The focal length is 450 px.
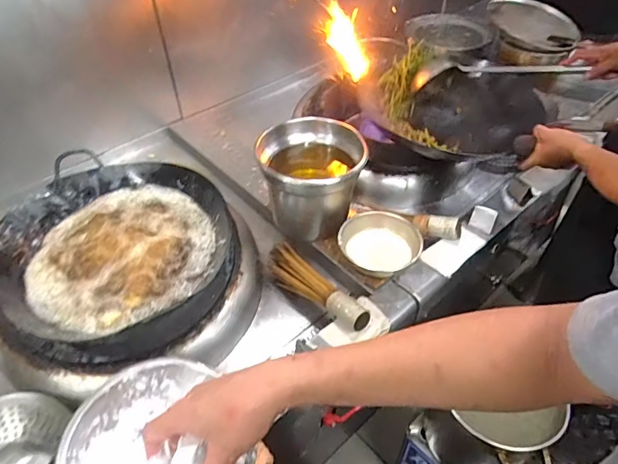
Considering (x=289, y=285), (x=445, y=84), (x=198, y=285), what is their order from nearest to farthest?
(x=198, y=285) < (x=289, y=285) < (x=445, y=84)

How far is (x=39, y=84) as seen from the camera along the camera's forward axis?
1.08m

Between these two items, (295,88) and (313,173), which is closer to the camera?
(313,173)

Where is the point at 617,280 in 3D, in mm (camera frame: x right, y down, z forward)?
(604, 95, 892)

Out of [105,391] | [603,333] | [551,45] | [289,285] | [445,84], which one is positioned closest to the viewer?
[603,333]

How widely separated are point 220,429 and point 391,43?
56.29 inches

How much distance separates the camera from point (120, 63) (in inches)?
47.14

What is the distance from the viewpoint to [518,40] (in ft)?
4.39

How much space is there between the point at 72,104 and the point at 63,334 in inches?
27.28

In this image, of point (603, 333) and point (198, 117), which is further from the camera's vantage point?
point (198, 117)

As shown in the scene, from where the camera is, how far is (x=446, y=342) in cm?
39.4

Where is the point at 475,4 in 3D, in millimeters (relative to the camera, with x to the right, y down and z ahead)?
(732, -999, 1960)

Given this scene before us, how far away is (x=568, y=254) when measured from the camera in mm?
1665

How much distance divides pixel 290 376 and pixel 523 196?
2.995 ft

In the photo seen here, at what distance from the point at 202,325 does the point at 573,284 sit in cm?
147.9

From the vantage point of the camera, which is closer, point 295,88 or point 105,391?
point 105,391

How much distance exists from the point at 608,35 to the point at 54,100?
1.76m

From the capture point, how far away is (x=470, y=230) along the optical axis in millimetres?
1042

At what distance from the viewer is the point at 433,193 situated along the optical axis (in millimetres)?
1180

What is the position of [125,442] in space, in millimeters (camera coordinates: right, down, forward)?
(-186, 213, 464)

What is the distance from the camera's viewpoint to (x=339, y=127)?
1.01m

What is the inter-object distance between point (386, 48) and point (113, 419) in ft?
4.69

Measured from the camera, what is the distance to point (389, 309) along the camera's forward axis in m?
0.90
